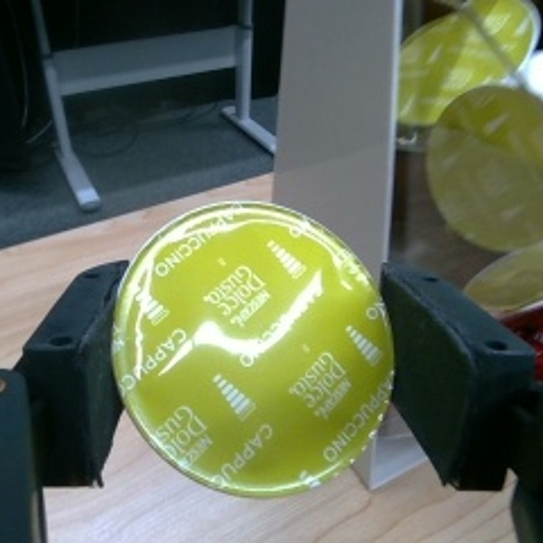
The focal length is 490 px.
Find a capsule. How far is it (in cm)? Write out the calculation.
Pixel: (252, 347)
Edges: (252, 202), (252, 494)
Size in pixels = 494 - 202 = 292 px
True size ≈ 4.6 cm
Distance = focal length * true size / size in pixels = 490 * 4.6 / 292 = 7.7 cm
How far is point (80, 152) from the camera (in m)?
1.895
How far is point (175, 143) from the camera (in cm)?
193.9
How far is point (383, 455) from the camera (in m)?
0.294
